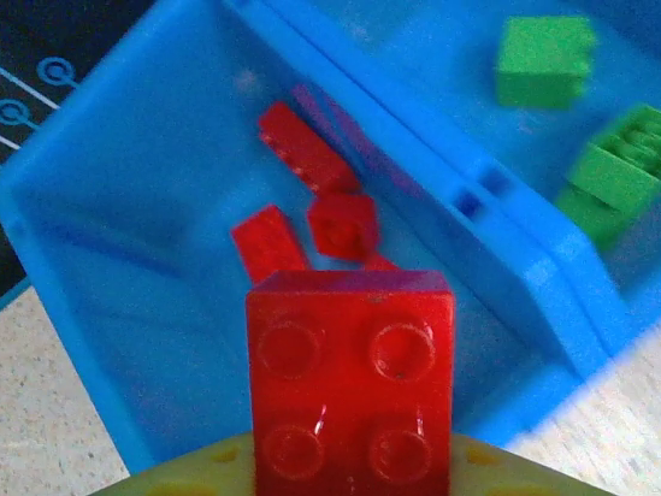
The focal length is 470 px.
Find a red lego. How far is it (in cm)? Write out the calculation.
Position in the image: (348, 409)
Edge pixels: (253, 423), (450, 423)
Span in the image = 450 - 253 = 197 px
Physical span ≈ 2.8 cm
Depth = focal length · physical span / span in the image = 470 · 2.8 / 197 = 6.7 cm
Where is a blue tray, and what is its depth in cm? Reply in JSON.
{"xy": [117, 289], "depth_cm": 22.9}
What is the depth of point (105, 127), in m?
0.224
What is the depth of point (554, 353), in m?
0.175
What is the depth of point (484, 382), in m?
0.235
